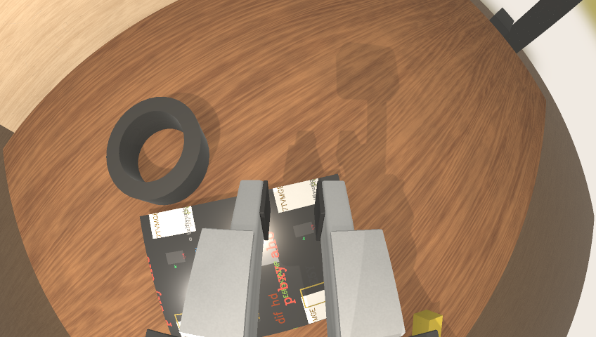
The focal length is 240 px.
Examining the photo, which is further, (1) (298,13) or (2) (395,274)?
(1) (298,13)

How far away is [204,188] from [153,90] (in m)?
0.156

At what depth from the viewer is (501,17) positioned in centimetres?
118.5

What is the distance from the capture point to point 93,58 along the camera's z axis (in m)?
0.259

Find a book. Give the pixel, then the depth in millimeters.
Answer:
(282,257), 227 millimeters

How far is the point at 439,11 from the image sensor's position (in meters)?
0.452

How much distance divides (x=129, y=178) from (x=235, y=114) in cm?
14.5

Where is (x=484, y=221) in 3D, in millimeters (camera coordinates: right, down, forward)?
(319, 91, 310)

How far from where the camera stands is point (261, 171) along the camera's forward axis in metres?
0.266

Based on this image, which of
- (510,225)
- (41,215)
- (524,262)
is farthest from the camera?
(524,262)

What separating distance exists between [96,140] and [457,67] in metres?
0.653

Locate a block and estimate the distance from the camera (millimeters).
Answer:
[426,322], 223 millimeters

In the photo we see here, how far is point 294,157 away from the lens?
278mm

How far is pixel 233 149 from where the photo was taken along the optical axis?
26.7 centimetres

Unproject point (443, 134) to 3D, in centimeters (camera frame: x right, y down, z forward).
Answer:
(23.8, -5.6, 33.3)

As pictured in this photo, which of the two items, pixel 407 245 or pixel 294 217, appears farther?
pixel 407 245

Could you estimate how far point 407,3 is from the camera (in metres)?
0.424

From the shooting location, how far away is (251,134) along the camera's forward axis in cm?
27.5

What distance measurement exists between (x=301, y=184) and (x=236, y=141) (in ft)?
0.303
